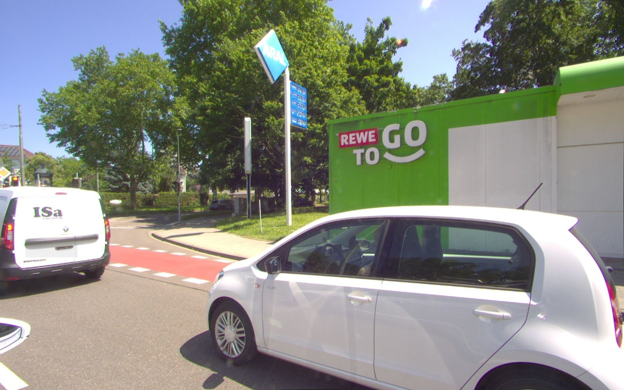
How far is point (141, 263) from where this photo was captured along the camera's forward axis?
8026mm

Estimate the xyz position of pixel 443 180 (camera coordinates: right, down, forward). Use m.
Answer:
(3.48, -0.53, 8.45)

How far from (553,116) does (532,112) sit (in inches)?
16.6

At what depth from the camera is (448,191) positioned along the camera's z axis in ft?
27.5

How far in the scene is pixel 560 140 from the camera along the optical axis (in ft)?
24.0

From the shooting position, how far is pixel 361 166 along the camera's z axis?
972 centimetres

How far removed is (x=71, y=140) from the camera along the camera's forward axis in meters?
36.3

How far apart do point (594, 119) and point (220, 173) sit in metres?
20.2

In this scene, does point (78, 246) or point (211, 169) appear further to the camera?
point (211, 169)

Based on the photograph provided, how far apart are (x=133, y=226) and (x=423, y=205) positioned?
752 inches

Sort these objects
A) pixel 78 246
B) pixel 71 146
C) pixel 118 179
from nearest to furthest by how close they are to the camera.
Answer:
pixel 78 246
pixel 71 146
pixel 118 179

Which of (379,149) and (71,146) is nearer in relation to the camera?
(379,149)

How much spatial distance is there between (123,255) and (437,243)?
9.25 metres

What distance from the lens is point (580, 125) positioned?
7.12 metres

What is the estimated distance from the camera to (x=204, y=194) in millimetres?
65450

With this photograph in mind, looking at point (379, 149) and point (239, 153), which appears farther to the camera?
point (239, 153)

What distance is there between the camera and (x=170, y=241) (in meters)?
12.4

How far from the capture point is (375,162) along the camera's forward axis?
9371 mm

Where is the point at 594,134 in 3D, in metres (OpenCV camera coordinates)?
(6.20, -1.41, 7.00)

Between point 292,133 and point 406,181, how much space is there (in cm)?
865

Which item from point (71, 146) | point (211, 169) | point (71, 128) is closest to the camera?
point (211, 169)

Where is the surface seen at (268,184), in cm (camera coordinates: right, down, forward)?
(-412, -153, 2981)

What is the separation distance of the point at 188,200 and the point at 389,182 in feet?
198
